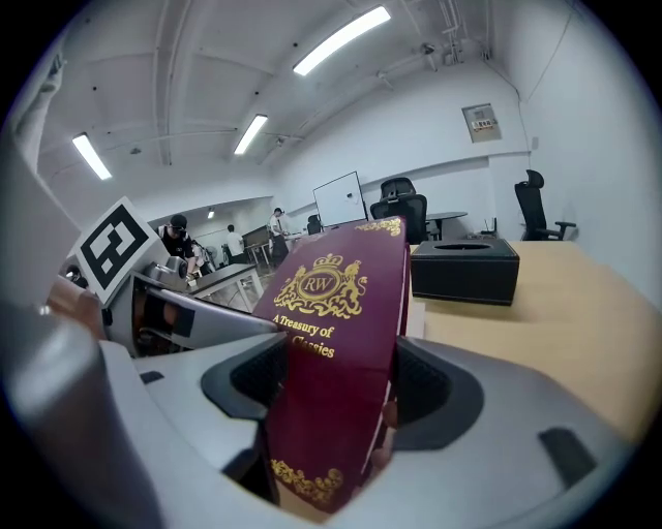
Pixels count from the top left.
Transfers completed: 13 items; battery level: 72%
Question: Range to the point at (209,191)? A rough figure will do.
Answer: Approximately 2.9 meters.

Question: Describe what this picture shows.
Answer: A gripper holds a maroon book with gold decoration beside a wooden table with a black box on it, while people and office chairs are visible in the room behind.

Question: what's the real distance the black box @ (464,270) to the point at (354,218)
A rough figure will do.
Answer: Close to 2.8 meters.

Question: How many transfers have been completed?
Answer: 13 items

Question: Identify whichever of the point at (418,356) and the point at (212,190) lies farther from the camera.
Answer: I think the point at (212,190).

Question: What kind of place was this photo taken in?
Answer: It was taken in a white-walled indoor workspace with desks, office chairs and ceiling lights.

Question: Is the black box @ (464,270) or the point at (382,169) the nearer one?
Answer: The black box @ (464,270) is nearer.

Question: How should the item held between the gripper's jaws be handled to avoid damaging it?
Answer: Grip it firmly but gently across its covers so that it stays closed and doesn't get dented or slip.

